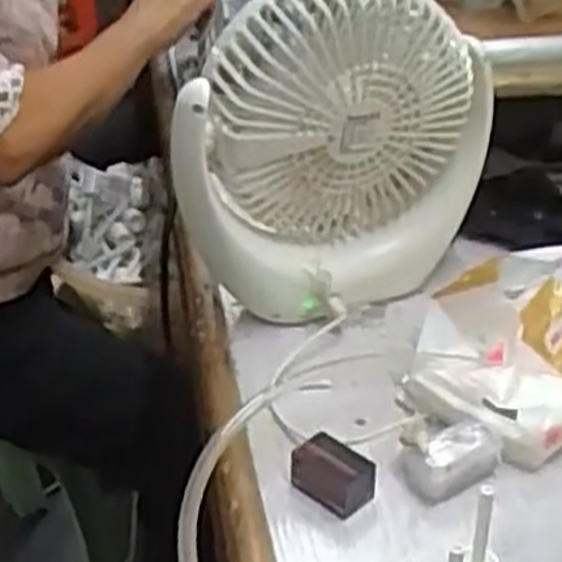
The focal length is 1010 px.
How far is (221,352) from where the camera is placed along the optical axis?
606 millimetres

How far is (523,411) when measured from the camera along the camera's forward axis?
515mm

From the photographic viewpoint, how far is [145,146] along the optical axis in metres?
1.195

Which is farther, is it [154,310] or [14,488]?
[14,488]

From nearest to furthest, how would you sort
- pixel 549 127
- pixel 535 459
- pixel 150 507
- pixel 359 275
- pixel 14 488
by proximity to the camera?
pixel 535 459 → pixel 359 275 → pixel 549 127 → pixel 150 507 → pixel 14 488

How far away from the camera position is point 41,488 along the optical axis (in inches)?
58.27

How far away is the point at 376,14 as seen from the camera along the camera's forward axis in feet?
1.963

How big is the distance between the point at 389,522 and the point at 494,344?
122mm

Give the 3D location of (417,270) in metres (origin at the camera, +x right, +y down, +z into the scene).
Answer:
(0.090, -0.007, 0.662)

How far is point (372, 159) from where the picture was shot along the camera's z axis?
614 mm

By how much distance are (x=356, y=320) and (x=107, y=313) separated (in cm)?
43.7

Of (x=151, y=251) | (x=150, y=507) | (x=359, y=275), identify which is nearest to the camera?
(x=359, y=275)

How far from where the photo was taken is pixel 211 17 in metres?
0.929

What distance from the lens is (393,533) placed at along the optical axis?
490 mm

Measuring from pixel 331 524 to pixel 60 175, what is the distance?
0.594m

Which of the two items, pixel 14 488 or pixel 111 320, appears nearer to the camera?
pixel 111 320

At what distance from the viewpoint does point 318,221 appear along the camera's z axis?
0.627 m

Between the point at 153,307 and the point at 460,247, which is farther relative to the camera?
the point at 153,307

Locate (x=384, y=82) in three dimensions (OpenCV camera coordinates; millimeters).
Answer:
(60, -115, 587)

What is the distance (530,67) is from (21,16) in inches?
17.30

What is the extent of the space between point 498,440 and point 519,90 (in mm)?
267

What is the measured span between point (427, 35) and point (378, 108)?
5.3cm

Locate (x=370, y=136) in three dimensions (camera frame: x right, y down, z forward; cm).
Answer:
(5.4, -8.6, 60.1)
